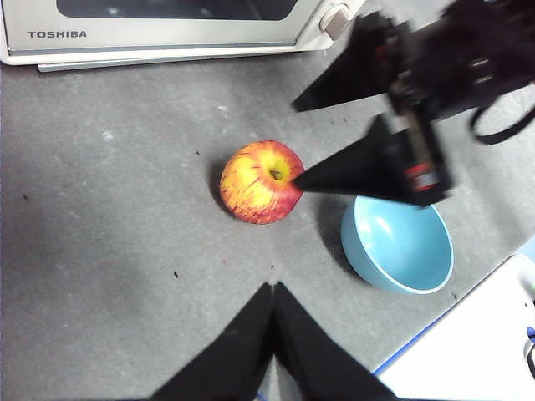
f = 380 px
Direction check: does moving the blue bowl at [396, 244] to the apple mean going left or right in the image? left
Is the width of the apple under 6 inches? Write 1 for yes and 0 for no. 1
